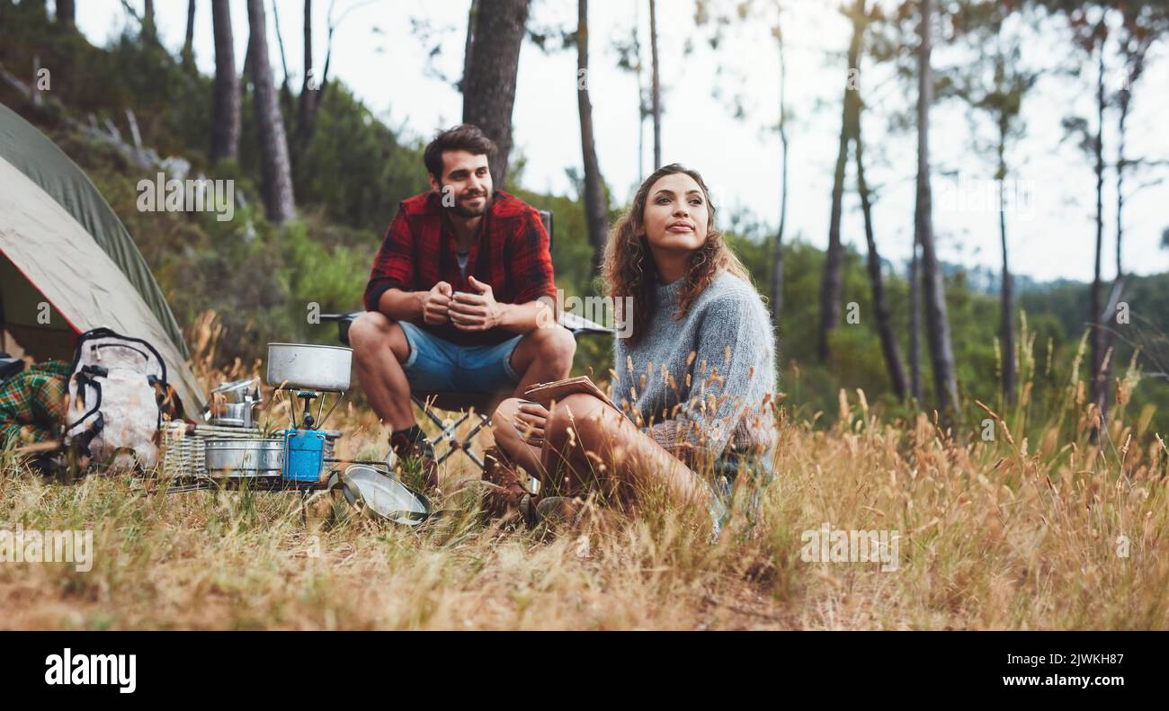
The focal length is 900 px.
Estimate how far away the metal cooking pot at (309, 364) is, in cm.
271.3
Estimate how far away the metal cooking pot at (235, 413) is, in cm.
291.4
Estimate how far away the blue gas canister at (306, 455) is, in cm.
263.7
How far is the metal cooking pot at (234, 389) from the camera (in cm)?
299.0
